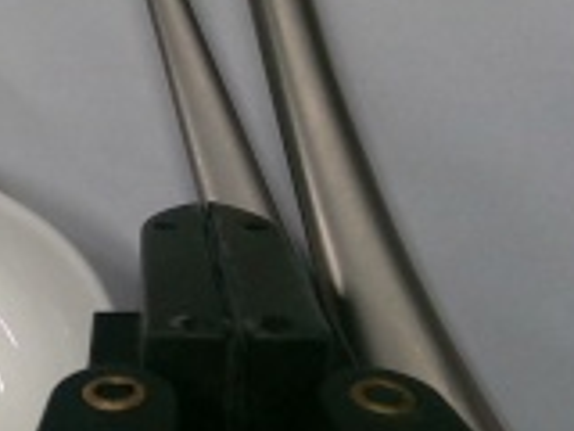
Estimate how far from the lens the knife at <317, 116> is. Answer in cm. approximately 13.6cm
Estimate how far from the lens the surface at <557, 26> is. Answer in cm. approximately 14.6cm
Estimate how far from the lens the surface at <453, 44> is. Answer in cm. approximately 14.4cm
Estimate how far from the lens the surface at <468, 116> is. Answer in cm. approximately 13.8cm
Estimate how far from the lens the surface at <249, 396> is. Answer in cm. approximately 7.6cm
